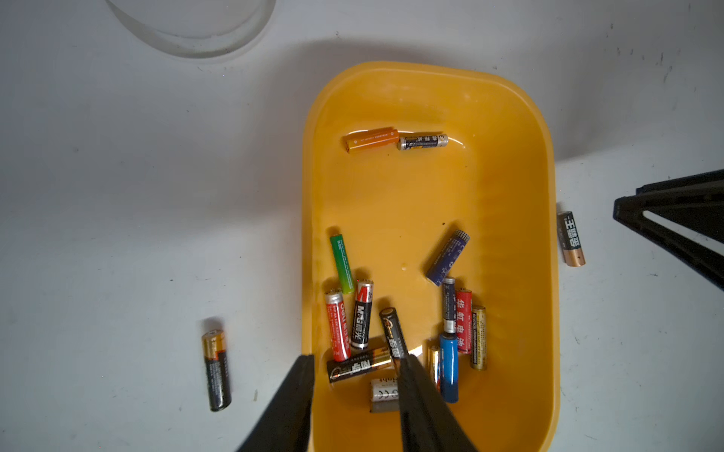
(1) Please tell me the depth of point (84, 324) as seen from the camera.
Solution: 173 millimetres
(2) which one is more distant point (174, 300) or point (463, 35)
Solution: point (463, 35)
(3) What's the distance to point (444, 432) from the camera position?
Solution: 61 millimetres
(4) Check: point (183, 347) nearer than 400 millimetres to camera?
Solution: yes
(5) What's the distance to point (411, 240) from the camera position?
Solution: 214 millimetres
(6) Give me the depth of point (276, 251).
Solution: 197 millimetres
